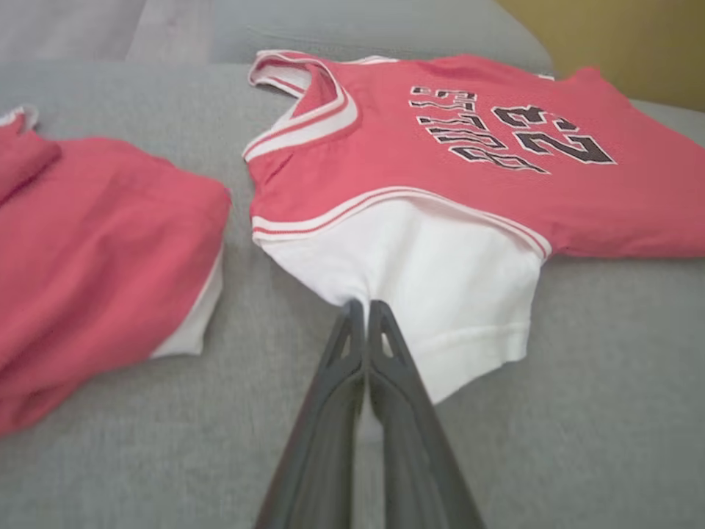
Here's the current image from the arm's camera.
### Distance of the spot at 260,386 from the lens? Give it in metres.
0.146 m

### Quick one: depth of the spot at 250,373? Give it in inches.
5.8 in

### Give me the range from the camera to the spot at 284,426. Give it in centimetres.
13.9 cm

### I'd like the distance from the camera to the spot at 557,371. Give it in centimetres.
17.0 cm

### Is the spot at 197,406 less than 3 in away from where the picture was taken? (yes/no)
no

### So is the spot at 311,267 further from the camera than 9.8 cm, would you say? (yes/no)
yes

